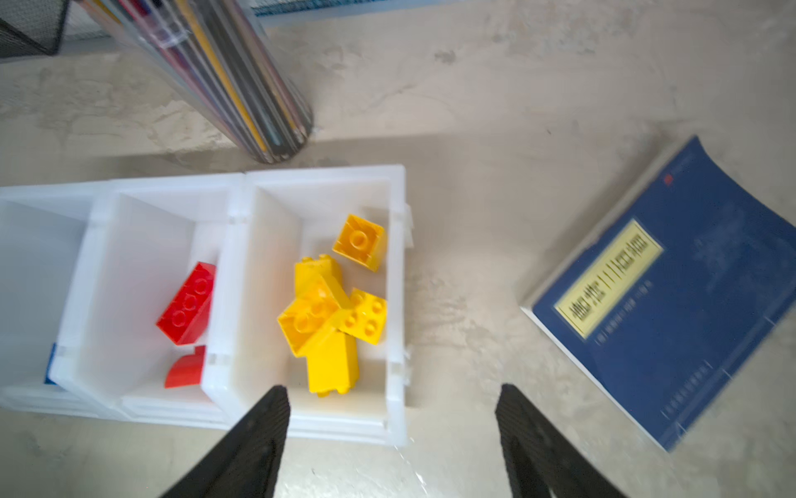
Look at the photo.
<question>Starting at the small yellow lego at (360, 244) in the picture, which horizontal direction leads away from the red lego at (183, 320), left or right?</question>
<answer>right</answer>
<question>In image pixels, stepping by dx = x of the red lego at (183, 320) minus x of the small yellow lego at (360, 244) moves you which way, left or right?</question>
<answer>left</answer>
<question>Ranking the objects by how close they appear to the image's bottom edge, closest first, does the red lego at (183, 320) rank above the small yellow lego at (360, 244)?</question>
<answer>yes</answer>
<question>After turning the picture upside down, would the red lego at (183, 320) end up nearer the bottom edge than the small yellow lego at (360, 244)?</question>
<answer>no</answer>
